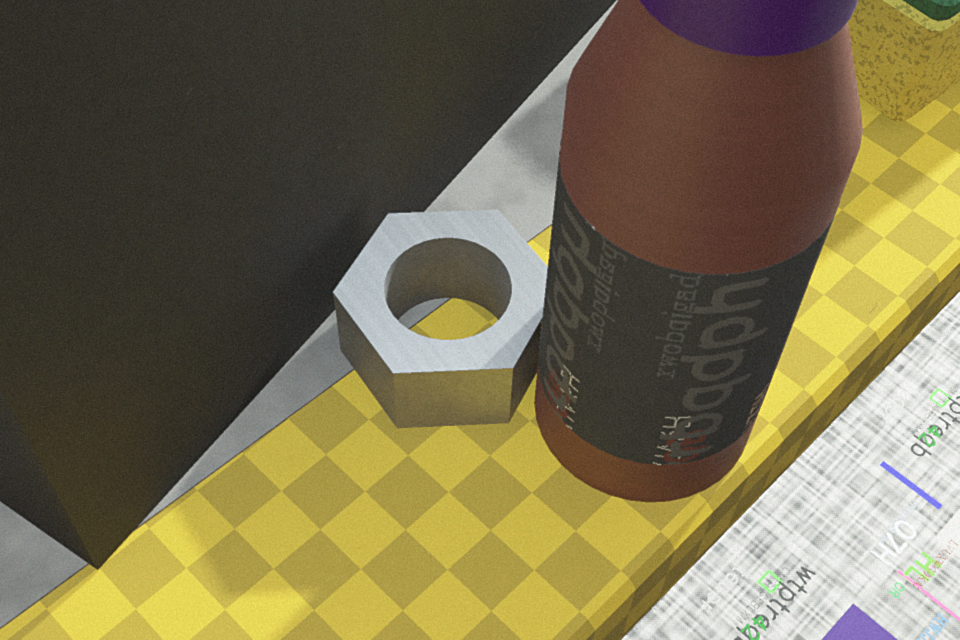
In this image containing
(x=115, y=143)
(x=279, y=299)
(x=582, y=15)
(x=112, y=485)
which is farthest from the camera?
(x=582, y=15)

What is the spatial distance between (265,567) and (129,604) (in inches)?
0.98

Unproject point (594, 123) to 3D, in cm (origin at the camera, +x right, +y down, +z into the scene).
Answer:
(1.6, -2.8, 17.9)

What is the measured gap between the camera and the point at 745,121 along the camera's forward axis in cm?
16.7

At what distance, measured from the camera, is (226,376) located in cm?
24.0

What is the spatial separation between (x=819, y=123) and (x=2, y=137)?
0.106m

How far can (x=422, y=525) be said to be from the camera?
240 mm

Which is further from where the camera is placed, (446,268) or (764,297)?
(446,268)

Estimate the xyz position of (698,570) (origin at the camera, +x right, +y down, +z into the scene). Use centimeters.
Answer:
(19.3, 22.1, 111.9)

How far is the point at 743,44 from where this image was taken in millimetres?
158

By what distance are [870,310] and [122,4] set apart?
172mm

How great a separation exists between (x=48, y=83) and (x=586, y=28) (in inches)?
7.13

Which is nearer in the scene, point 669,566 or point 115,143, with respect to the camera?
point 115,143

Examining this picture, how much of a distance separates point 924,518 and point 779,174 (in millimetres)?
1065

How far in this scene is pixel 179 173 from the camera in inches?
7.67

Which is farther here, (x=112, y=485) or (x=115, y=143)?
(x=112, y=485)

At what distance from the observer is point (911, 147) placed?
0.981 feet

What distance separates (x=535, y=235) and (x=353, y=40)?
75mm

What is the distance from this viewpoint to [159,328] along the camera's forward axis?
8.32 inches

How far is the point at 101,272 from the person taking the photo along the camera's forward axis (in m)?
0.190

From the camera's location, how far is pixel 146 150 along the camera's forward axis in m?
0.185

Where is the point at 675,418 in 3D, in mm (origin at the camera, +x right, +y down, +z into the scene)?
(34, 17, 218)

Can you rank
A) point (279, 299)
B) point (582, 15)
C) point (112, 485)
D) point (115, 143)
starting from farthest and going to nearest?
point (582, 15), point (279, 299), point (112, 485), point (115, 143)
